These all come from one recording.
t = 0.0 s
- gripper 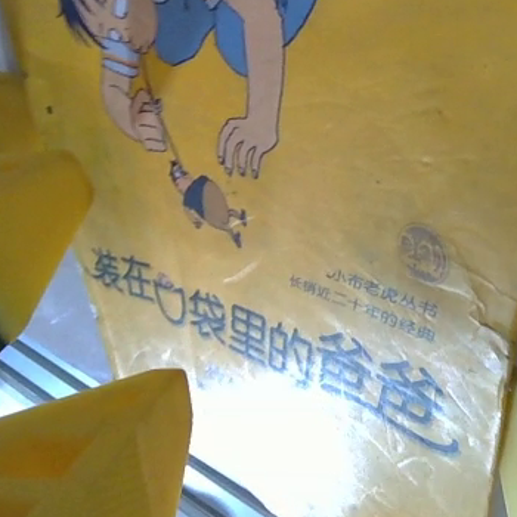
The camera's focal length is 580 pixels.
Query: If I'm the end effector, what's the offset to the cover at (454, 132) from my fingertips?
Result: 17 mm to the right, 40 mm up, 16 mm forward
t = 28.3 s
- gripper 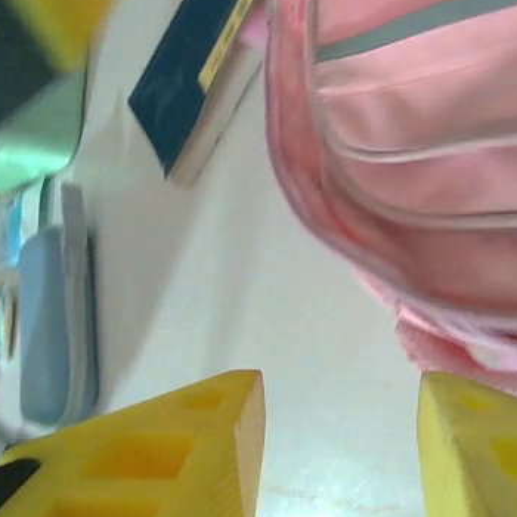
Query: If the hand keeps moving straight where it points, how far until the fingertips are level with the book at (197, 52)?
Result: 396 mm
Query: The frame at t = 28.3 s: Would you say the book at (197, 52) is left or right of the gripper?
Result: left
